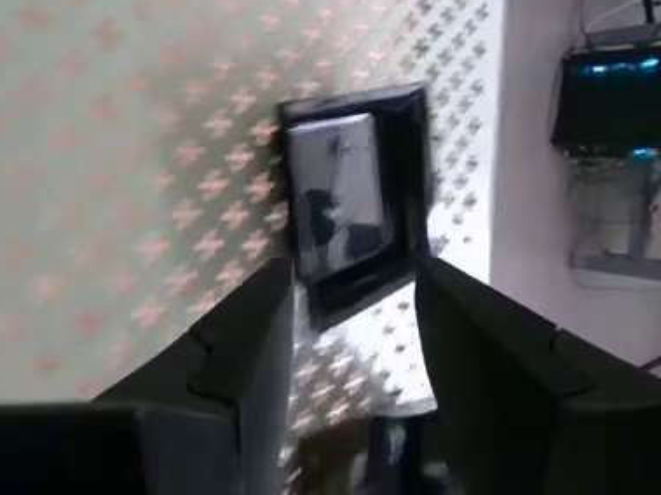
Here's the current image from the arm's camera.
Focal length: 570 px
> How much further along its pointing direction must the tool tip go to reach the level of the small square dish at 349,199?
0.062 m.
